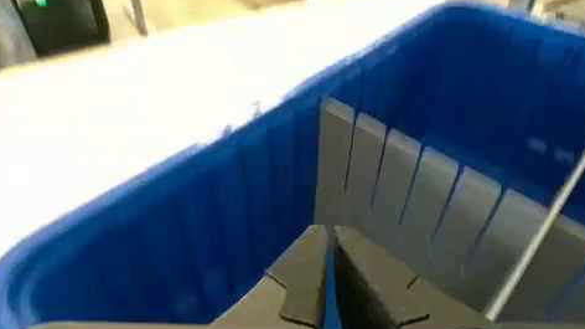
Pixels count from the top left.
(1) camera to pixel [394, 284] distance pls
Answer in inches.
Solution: 2.8
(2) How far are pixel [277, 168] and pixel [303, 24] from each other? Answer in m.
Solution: 0.690
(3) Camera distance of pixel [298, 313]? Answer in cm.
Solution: 6.0
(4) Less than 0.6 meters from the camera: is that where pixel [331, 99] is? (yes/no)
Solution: Yes
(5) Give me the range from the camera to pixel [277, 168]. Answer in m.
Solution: 0.352
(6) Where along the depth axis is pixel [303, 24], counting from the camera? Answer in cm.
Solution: 95.4
